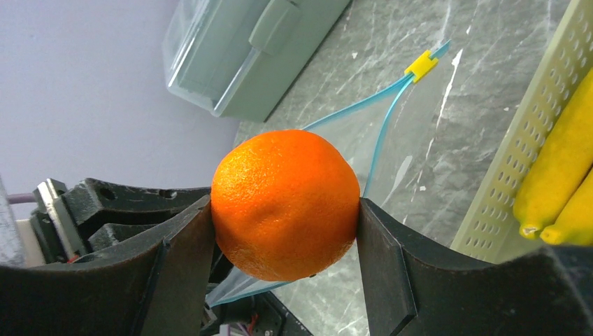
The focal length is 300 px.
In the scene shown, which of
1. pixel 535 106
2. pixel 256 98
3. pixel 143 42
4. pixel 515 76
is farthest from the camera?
pixel 143 42

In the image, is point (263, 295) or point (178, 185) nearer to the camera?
point (263, 295)

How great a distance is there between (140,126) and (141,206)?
60.6 cm

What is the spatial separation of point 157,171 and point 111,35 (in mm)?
297

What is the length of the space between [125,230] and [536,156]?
0.319 metres

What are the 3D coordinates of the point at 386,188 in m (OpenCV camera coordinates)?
(0.111, 0.029, 0.401)

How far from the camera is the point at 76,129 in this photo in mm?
603

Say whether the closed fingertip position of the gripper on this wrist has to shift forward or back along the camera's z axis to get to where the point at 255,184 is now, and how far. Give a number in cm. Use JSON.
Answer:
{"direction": "back", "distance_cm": 2.8}

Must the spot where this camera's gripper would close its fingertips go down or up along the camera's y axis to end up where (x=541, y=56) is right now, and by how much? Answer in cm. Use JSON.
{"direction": "up", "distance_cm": 12.9}

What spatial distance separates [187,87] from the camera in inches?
21.79

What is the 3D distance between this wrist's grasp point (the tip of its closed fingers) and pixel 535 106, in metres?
0.221

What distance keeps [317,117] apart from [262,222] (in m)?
0.439

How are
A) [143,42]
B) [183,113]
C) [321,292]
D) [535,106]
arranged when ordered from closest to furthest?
1. [535,106]
2. [321,292]
3. [143,42]
4. [183,113]

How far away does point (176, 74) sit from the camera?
52.9 cm

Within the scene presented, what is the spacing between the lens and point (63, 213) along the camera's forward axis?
129mm

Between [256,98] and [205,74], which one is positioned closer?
[205,74]

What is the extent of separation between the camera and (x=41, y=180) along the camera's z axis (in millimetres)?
586

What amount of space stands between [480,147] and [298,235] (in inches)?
11.39

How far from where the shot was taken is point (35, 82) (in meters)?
0.552

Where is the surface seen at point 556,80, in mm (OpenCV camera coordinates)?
(208, -71, 245)

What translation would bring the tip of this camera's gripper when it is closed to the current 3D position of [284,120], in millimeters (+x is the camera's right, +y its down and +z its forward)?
(-30, -112, 468)

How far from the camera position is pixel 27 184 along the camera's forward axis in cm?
57.4

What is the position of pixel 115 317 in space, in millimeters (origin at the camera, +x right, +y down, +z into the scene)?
(-38, 31, 61)

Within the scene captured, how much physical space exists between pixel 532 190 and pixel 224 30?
477 millimetres

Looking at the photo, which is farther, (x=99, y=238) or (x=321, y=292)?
(x=321, y=292)

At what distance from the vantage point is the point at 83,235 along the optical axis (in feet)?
0.415

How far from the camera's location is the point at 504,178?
25.0 centimetres
